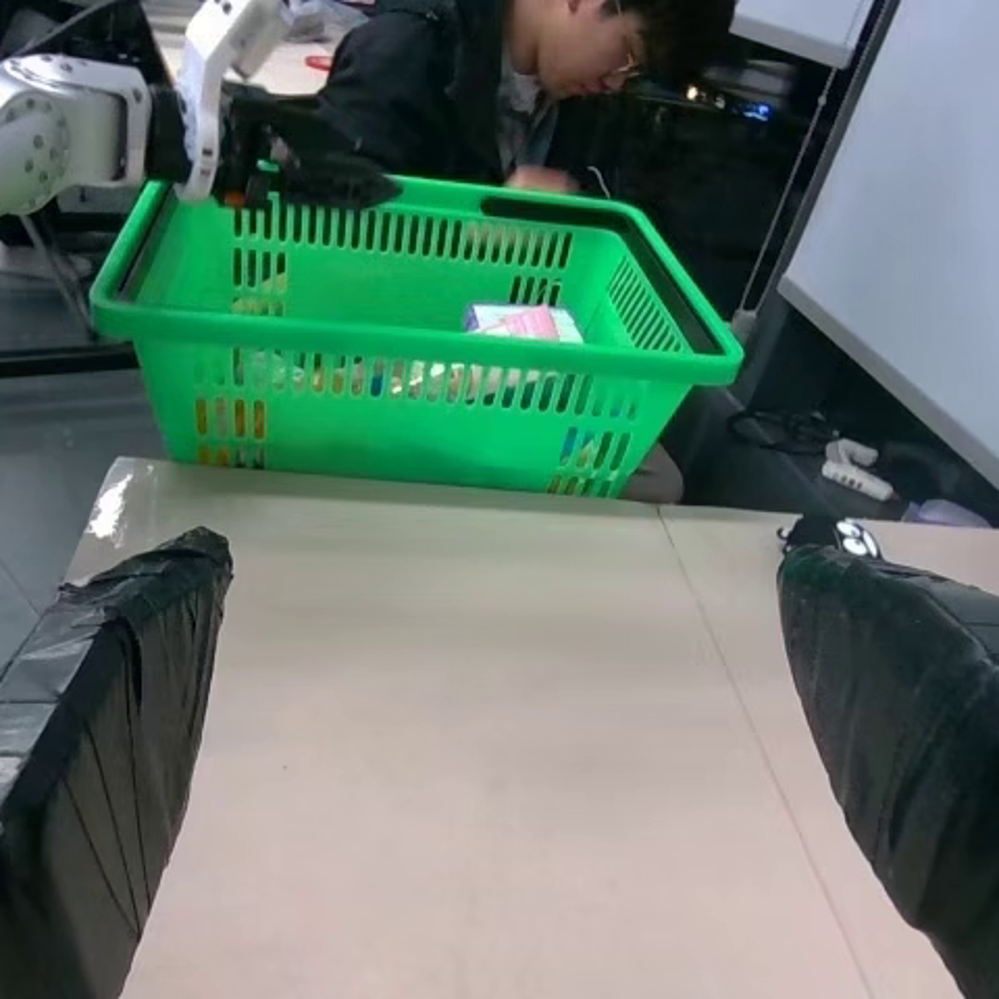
Operator: What's the green basket's width? I need it in cm. No need to be exact.
Robot: The green basket: about 40 cm.
